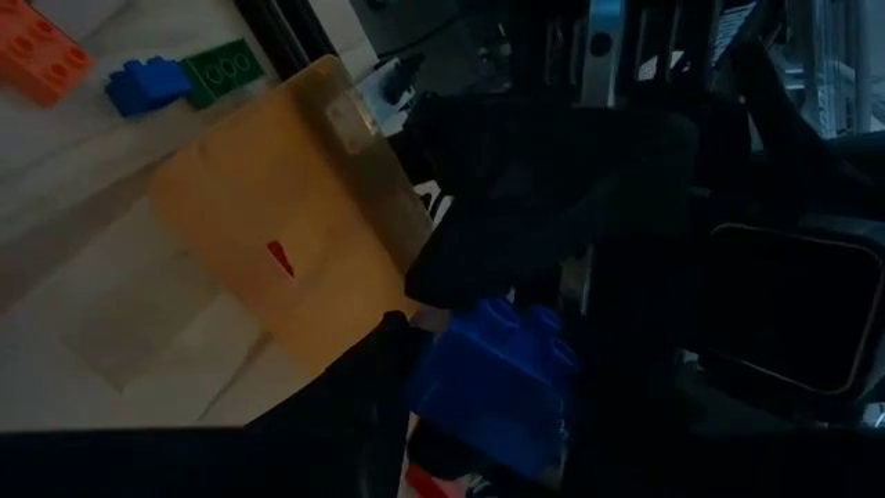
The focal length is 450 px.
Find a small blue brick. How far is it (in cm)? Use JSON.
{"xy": [148, 85], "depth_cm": 26.6}
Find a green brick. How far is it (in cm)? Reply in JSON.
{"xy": [223, 68], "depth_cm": 32.5}
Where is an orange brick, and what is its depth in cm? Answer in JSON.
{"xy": [44, 61], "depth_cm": 23.1}
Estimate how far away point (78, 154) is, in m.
0.253
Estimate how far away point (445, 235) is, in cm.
10.3
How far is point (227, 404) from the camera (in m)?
0.300
